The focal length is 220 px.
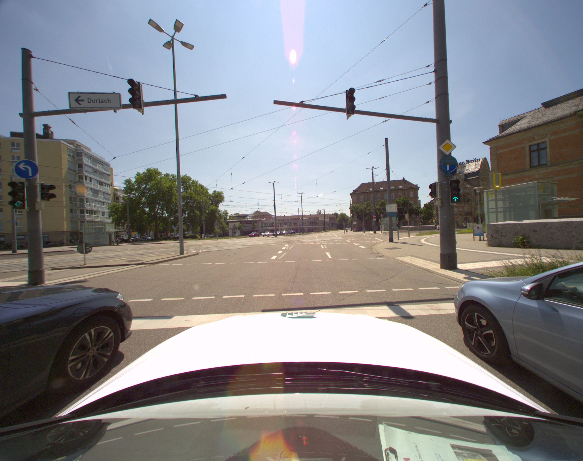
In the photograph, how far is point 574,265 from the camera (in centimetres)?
177

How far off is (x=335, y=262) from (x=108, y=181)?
255 feet

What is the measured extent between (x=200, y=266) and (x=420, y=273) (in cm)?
897

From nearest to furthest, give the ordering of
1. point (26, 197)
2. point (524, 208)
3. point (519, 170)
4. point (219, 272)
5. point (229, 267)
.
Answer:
point (219, 272), point (229, 267), point (524, 208), point (519, 170), point (26, 197)

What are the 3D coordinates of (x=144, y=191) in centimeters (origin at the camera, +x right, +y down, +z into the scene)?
(-4034, -981, 5815)

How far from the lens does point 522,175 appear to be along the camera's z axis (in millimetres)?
23696

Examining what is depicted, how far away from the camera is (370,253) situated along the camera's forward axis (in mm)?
13889

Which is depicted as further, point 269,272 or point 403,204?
point 403,204

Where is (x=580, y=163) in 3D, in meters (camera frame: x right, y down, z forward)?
(26.40, -6.02, 20.23)

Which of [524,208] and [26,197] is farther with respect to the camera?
[26,197]

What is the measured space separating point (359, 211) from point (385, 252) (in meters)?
66.3

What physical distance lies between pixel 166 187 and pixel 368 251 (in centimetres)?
5683

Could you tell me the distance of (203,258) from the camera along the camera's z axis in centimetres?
1310

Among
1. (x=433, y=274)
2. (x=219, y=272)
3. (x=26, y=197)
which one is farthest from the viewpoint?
(x=26, y=197)

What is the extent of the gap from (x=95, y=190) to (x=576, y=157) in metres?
86.0

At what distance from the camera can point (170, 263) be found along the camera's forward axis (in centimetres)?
1124

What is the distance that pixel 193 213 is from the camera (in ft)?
206

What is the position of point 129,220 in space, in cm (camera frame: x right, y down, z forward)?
(-4104, -215, 5390)

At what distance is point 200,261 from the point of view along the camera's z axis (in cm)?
1160

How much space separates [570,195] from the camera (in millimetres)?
20859

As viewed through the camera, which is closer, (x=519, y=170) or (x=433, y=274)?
(x=433, y=274)

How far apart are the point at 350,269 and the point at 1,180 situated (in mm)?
73034

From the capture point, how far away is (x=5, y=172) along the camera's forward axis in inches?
1768
